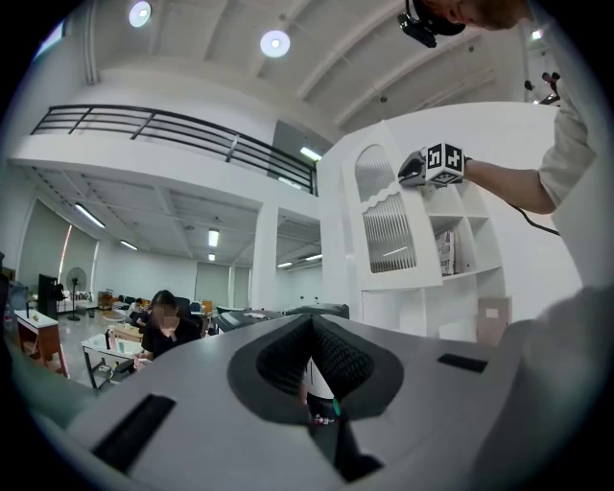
(1) the depth at the spot at pixel [284, 277]? Use a full sentence.
Solution: From where the picture was taken, the spot at pixel [284, 277] is about 6.66 meters away.
(2) Need the farther of the spot at pixel [250, 195] and the spot at pixel [281, 128] from the camera. Use a full sentence.
Solution: Measured from the camera, the farther of the spot at pixel [250, 195] and the spot at pixel [281, 128] is the spot at pixel [281, 128].
(3) Work out whether the spot at pixel [290, 223] or the spot at pixel [181, 172] is the more distant one. Use a full sentence.
Solution: Seen from the camera, of the spot at pixel [290, 223] and the spot at pixel [181, 172] the further one is the spot at pixel [290, 223].
